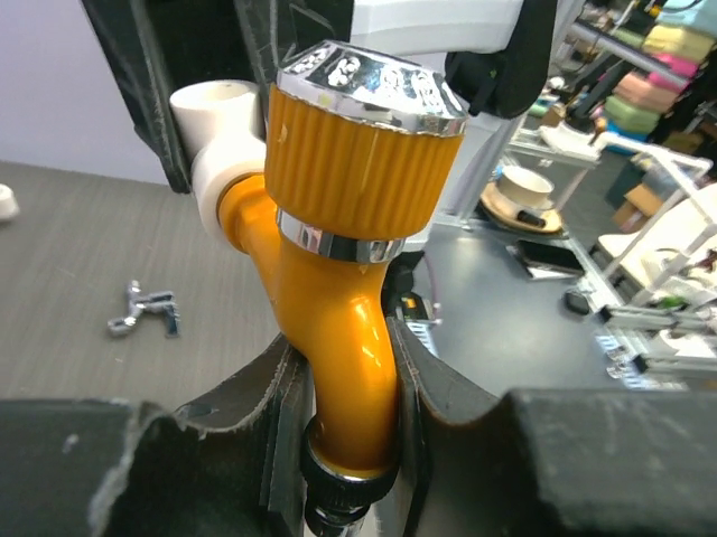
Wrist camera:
<question>Estimate the extra distance from the camera to the spot at (x=679, y=335) compared with the spot at (x=248, y=141). (in inches)</question>
<answer>approximately 27.3 inches</answer>
<question>In three-dimensional space, how far apart are the spot at (x=644, y=209) and the spot at (x=679, y=335) in inches?</question>
<answer>approximately 94.6 inches</answer>
<question>Quick one: the spot at (x=232, y=323) or the spot at (x=597, y=145), which is farther out from the camera?</question>
<answer>the spot at (x=597, y=145)</answer>
